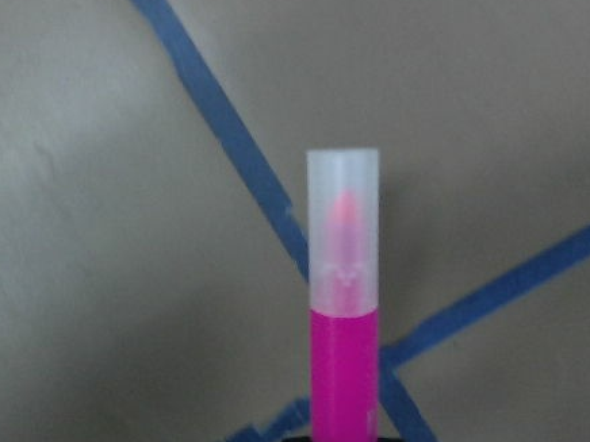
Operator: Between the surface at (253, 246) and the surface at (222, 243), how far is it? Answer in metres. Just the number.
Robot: 0.010
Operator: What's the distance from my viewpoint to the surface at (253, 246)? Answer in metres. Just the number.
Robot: 0.210
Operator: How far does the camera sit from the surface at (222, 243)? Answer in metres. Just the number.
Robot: 0.209
